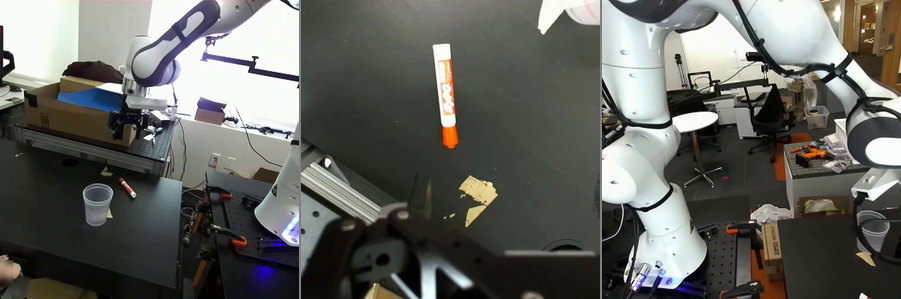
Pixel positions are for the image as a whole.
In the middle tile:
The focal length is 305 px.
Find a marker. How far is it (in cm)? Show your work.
Location: (446, 89)
Endpoints: (441, 44), (450, 148)
Size in pixels = sqrt((450 - 441)^2 + (148 - 44)^2) = 104 px
Physical size: about 12.5 cm
Distance = focal length * physical size / size in pixels = 305 * 12.5 / 104 = 36.7 cm
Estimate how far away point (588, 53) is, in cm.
36.9
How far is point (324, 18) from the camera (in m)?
0.327
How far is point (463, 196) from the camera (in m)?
0.415
